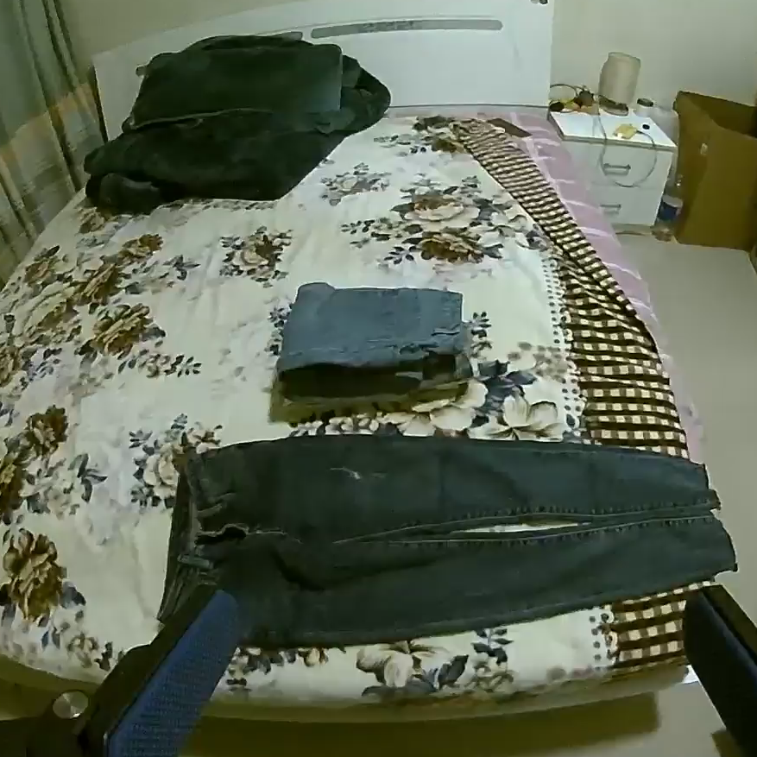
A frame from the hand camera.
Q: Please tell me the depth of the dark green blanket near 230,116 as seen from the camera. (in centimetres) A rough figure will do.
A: 128 centimetres
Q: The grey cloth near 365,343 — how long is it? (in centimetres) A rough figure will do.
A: 31 centimetres
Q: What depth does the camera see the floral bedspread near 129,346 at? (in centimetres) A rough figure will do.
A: 98 centimetres
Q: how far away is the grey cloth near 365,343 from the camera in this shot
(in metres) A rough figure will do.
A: 0.84 metres
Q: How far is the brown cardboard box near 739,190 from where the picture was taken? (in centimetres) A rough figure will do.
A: 179 centimetres
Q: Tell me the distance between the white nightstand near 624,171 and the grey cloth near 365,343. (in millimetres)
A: 1493 millimetres
